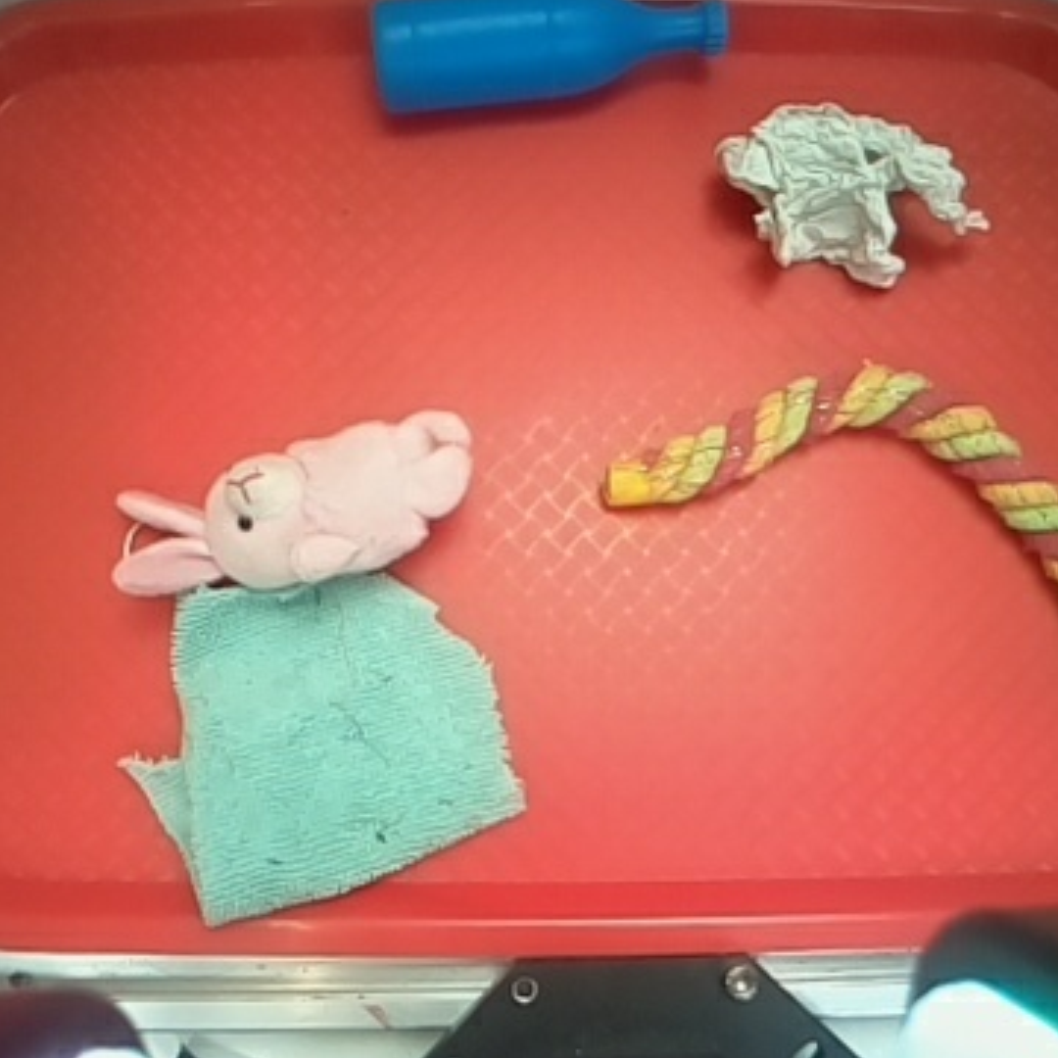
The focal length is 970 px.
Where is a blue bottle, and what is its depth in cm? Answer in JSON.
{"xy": [524, 39], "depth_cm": 28.8}
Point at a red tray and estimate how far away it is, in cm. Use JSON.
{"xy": [806, 715], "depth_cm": 28.2}
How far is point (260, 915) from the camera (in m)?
0.263
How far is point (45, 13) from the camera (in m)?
0.294
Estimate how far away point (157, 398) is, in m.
0.291
